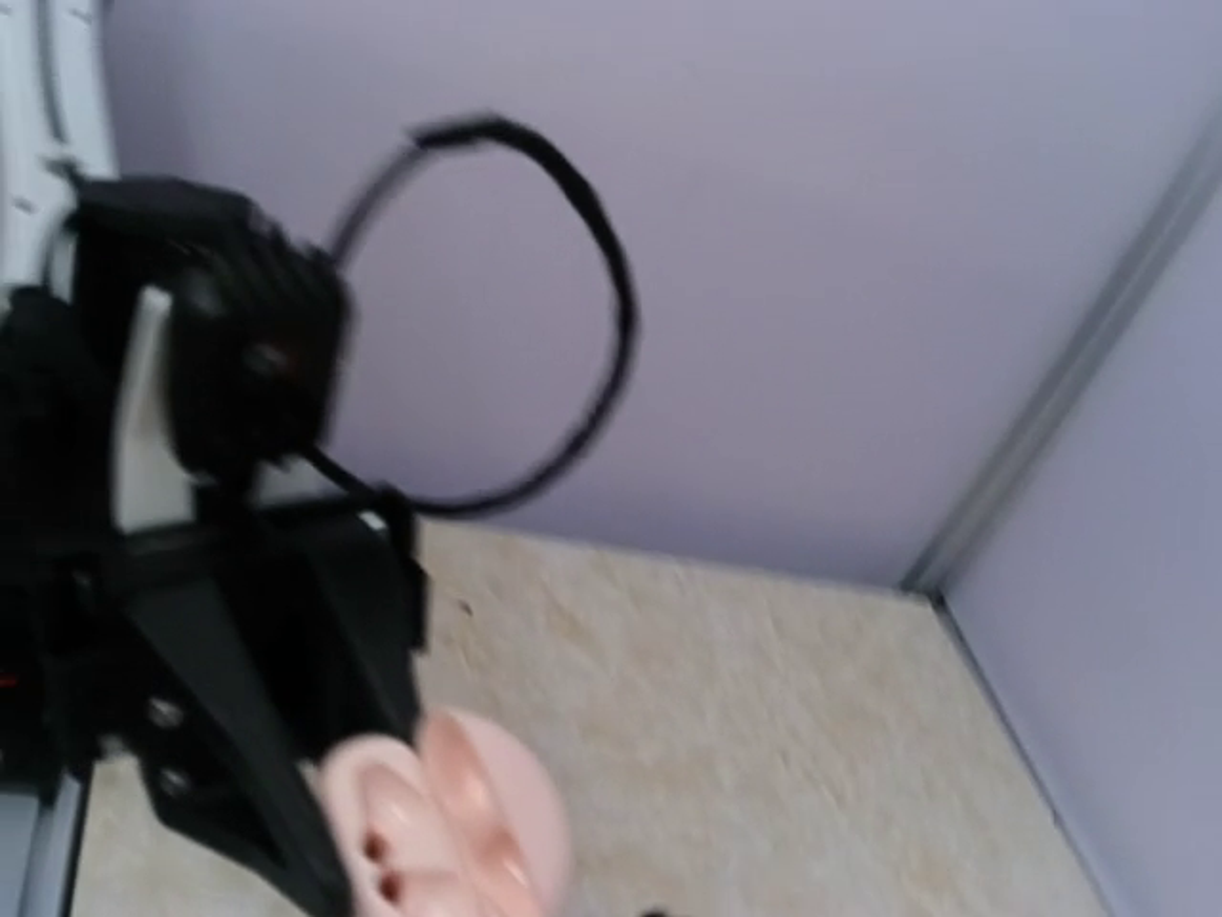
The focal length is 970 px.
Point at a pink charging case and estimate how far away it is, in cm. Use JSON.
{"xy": [447, 826], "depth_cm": 17.8}
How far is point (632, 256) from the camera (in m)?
0.69
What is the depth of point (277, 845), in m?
0.18
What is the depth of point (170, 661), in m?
0.19
